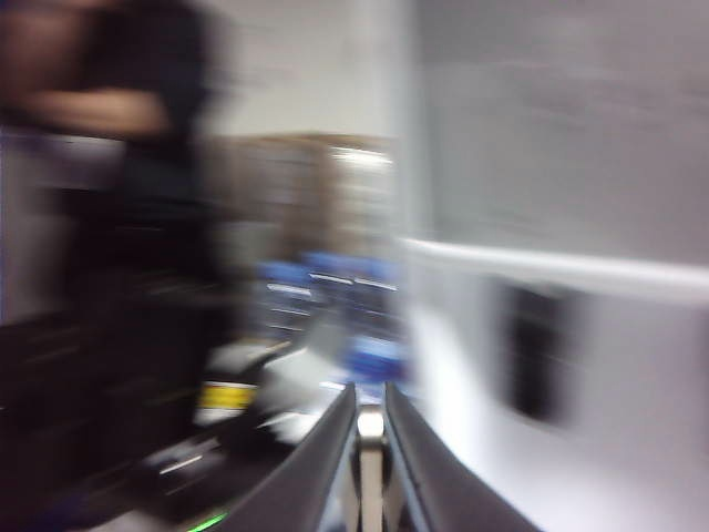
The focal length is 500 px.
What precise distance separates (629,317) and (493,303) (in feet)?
0.222

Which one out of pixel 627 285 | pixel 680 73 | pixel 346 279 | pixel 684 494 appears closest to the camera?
pixel 680 73

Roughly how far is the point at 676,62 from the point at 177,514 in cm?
25.7

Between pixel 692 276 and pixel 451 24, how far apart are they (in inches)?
6.21

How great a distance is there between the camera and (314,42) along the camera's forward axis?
2.246 meters

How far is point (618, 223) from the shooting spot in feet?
0.733

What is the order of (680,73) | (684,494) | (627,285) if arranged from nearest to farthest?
(680,73)
(627,285)
(684,494)

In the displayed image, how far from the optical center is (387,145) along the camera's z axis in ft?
0.908

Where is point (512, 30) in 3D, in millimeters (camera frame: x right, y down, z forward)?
(68, -106, 228)

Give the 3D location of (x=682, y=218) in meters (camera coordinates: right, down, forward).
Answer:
(0.133, -0.019, 0.209)

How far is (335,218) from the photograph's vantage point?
2.156 metres

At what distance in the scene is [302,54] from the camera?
2219 mm

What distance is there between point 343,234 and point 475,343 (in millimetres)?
1898

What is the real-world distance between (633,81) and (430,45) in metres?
0.096

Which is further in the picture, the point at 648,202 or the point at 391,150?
the point at 391,150

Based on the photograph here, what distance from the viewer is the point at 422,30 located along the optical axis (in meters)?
0.253

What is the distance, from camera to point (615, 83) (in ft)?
0.684

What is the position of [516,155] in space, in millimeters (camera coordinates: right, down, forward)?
(75, -52, 241)

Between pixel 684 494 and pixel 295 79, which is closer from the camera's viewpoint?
pixel 684 494

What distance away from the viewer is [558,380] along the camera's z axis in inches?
10.89

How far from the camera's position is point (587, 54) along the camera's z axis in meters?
0.213

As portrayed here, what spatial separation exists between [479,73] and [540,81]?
29mm

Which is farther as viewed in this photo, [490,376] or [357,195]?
[357,195]
